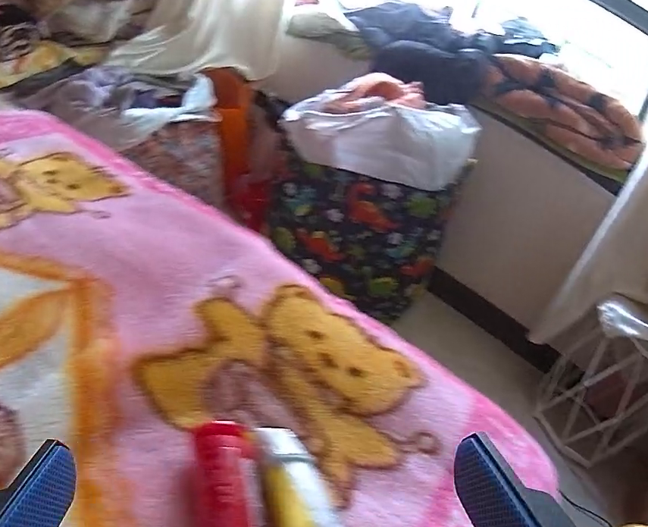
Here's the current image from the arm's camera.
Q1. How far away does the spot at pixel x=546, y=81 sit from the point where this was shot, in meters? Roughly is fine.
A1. 1.3 meters

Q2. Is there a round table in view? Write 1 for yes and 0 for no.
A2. 0

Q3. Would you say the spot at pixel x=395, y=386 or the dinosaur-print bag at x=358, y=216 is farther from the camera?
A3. The dinosaur-print bag at x=358, y=216

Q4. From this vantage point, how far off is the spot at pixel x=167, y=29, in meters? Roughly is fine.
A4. 1.4 meters

